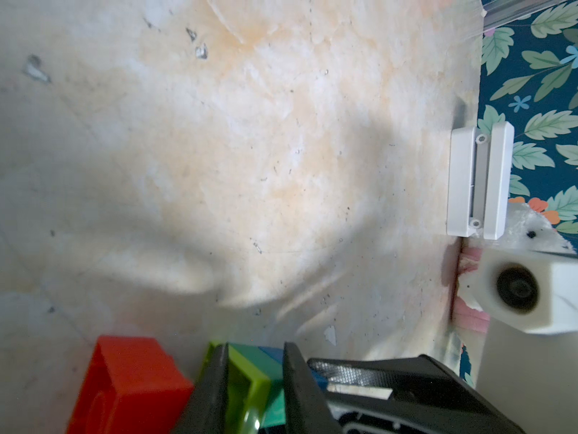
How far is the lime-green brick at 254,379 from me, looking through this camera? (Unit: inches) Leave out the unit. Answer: 3
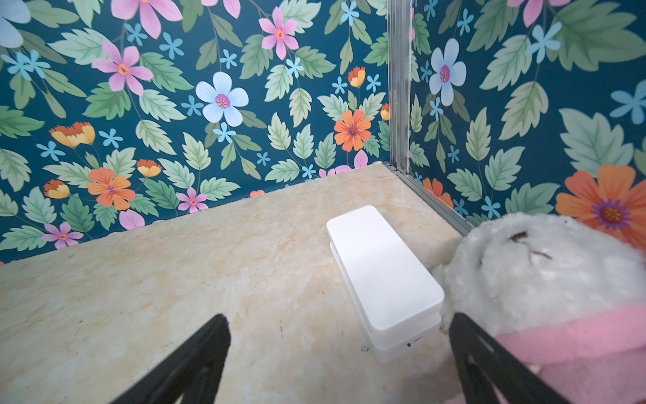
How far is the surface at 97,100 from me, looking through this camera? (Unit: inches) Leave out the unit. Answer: 15
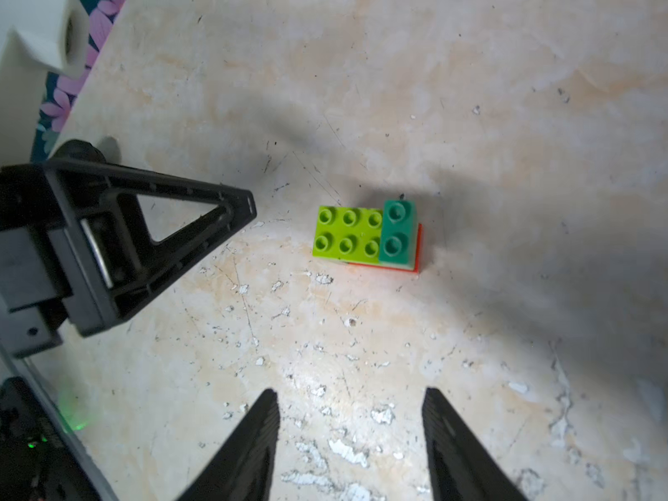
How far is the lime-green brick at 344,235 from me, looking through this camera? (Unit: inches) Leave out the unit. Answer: 7
